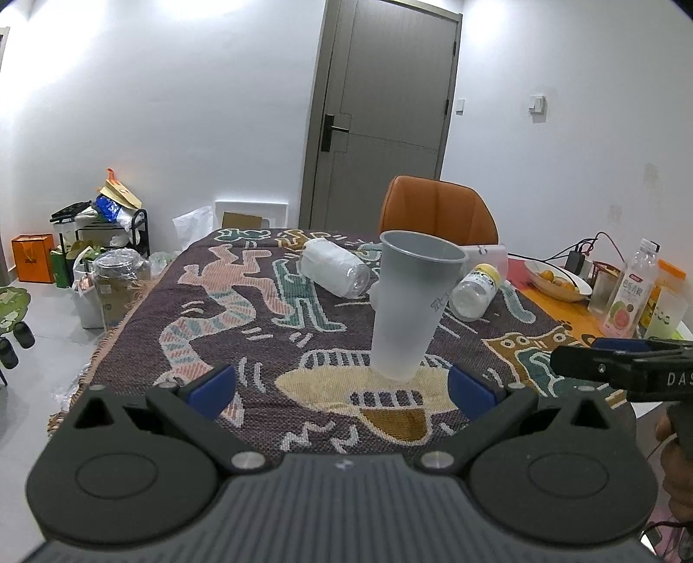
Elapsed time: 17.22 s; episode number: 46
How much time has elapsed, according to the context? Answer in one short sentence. The elapsed time is 17.22 s.
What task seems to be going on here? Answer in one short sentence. A gripper seems to be about to handle the containers in front of it.
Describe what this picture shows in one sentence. A black two-jawed gripper faces a table covered with a patterned cloth, with a frosted cup standing upright among plastic containers in a white-walled room.
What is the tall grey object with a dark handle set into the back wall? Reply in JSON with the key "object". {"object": "door"}
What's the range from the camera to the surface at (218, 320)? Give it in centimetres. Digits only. 39.0
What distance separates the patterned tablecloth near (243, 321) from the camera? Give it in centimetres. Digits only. 39.6
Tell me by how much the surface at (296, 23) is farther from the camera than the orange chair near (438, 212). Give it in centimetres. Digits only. 28.7
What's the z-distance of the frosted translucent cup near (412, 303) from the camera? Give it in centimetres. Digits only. 28.6
